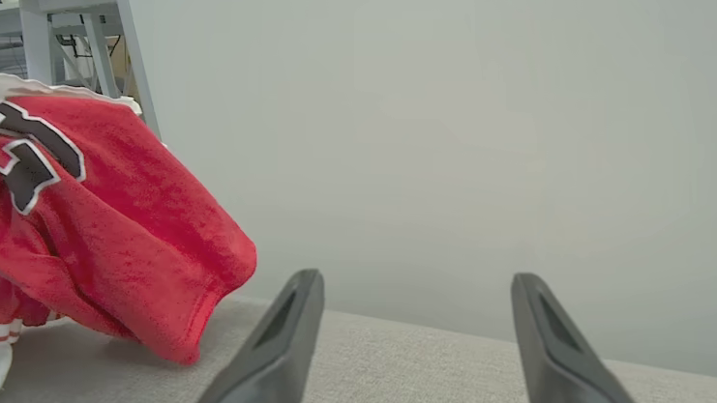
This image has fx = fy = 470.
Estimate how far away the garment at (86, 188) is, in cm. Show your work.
Physical size ≈ 14.9 cm
Edge pixels: (75, 320), (95, 94)
Size in the image = √((95 - 75)² + (320 - 94)²) = 227 px
Distance = focal length · physical size / size in the image = 470 · 14.9 / 227 = 30.9 cm
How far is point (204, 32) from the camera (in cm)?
63.3
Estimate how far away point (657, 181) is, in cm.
46.8
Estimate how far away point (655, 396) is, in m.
0.322
